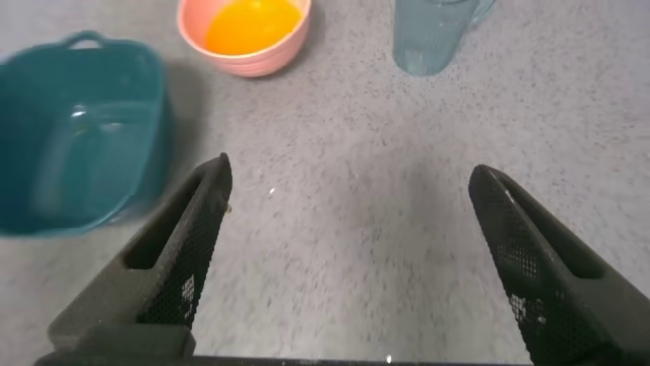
distance from camera to the bowl at (244,67)? Give it in cm.
=> It's roughly 35.2 centimetres from the lens.
The liquid at (253,22) is how far from the camera? Give it in cm.
=> The depth is 41.1 centimetres.
What is the depth separation between pixel (400,40) and pixel (98,16), the farther of the two? Give it in cm.
=> That's about 12.4 centimetres.
Camera distance of the cup at (432,35)? Give it in cm.
=> 32.8 centimetres, roughly.
Between pixel (310,286) and pixel (144,129), which is further from where the shot was taken?
=> Pixel (144,129).
Along the viewing direction, how far away is pixel (23,71)? Give it in cm.
=> About 36.3 centimetres from the camera.
